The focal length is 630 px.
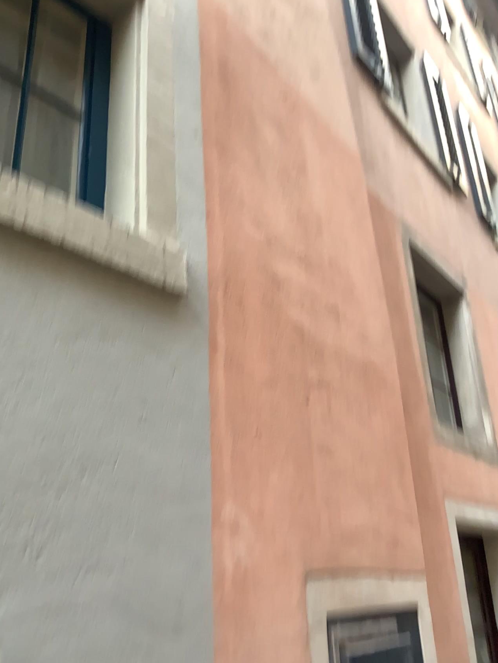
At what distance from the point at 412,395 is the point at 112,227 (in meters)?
2.09

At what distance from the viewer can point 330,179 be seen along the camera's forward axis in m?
3.12

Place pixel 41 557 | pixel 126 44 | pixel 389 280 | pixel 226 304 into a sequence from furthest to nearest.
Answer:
pixel 389 280 > pixel 126 44 > pixel 226 304 > pixel 41 557

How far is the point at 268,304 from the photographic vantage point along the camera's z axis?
2.25 meters

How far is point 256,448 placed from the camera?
1960mm

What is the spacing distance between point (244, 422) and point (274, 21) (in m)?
2.22

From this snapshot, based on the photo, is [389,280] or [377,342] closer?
[377,342]

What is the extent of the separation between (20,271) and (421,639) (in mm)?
2077

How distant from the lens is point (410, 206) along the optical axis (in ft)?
15.0

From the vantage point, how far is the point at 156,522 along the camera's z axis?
158 centimetres

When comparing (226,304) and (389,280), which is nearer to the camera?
(226,304)

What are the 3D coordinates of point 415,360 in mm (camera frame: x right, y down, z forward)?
(936, 160, 3570)

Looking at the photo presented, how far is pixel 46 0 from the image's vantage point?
2.11 meters

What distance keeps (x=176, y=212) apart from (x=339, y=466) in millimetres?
1096

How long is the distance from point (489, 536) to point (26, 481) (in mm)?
3878

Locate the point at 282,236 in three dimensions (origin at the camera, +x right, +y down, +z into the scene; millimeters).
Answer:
(134, -376, 2500)

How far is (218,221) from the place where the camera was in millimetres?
2158

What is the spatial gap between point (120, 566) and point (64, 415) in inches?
14.7

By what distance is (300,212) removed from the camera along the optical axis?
8.86ft

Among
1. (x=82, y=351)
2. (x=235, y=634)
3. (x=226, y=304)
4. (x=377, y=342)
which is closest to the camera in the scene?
(x=82, y=351)

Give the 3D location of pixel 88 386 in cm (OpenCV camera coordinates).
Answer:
(-39, 13, 154)

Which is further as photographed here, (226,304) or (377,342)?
(377,342)

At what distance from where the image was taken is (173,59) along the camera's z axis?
2.24m
